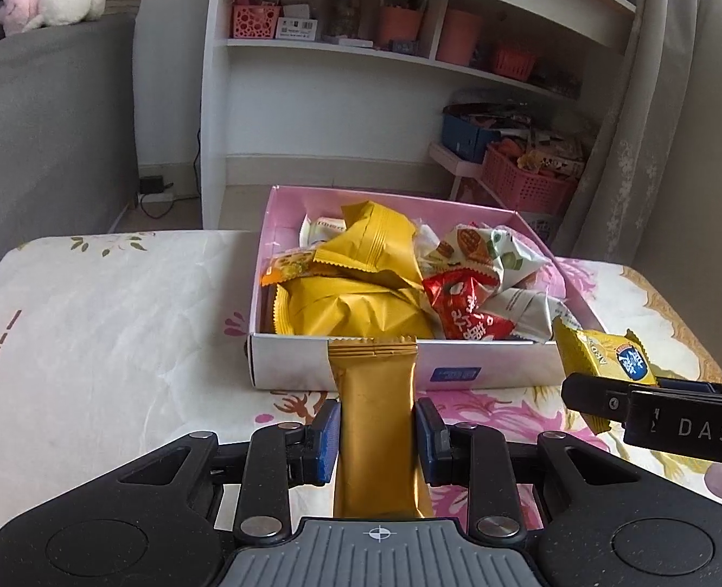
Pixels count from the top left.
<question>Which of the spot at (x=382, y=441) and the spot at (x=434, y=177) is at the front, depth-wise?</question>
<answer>the spot at (x=382, y=441)</answer>
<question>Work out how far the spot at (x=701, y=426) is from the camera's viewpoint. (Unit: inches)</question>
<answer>approximately 4.0 in</answer>
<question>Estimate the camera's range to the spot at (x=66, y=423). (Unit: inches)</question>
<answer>approximately 7.5 in</answer>
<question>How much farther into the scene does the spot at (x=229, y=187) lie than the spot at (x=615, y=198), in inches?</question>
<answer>approximately 15.7 in</answer>
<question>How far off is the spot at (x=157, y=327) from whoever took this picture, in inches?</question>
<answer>approximately 10.3 in</answer>
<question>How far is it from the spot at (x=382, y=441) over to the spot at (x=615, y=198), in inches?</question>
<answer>approximately 33.6 in</answer>
